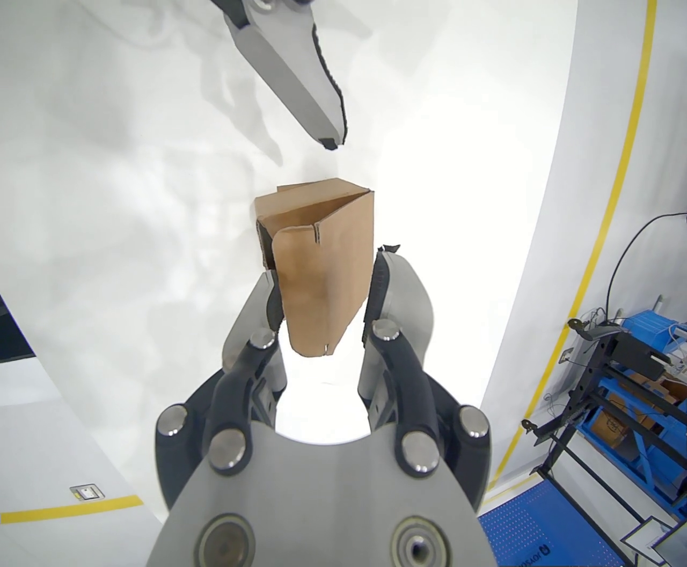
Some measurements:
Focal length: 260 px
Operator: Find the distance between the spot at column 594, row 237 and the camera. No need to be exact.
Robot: 134 cm
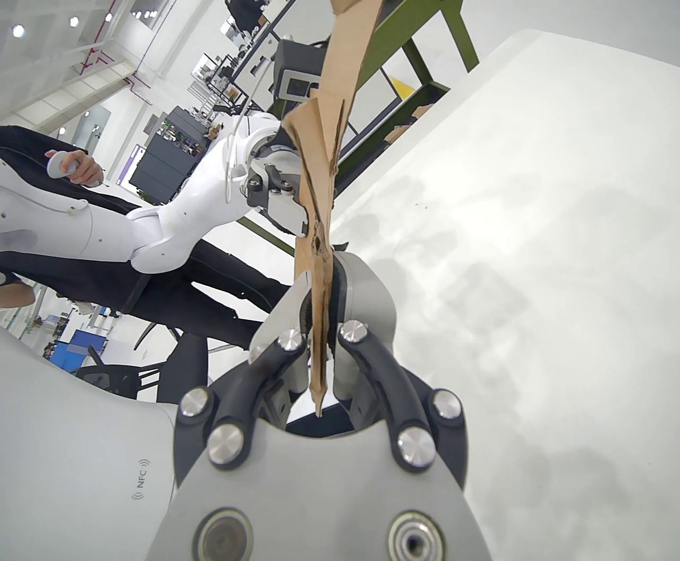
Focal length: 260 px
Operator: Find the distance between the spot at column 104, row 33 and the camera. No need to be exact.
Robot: 409 cm
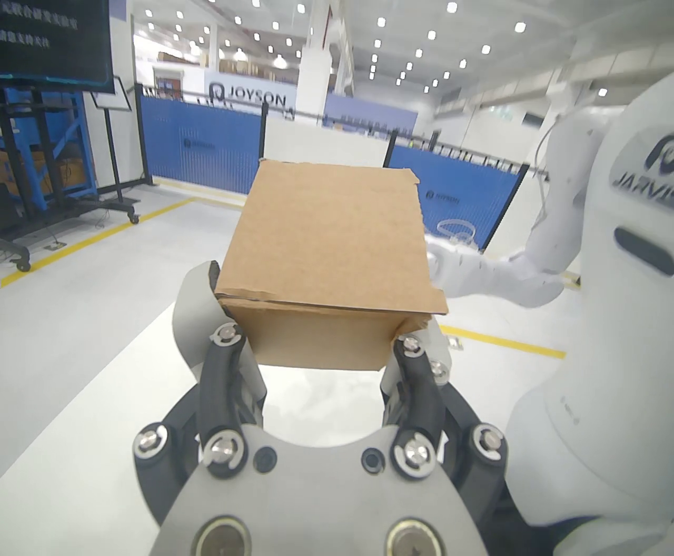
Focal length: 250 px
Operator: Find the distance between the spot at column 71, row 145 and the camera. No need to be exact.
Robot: 222 cm
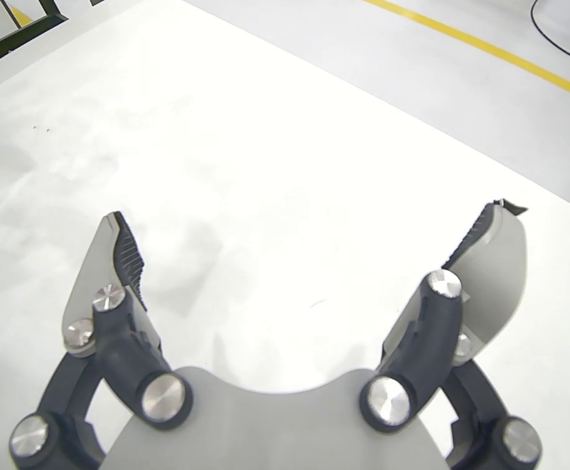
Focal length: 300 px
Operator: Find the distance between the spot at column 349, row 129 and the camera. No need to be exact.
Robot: 40 cm
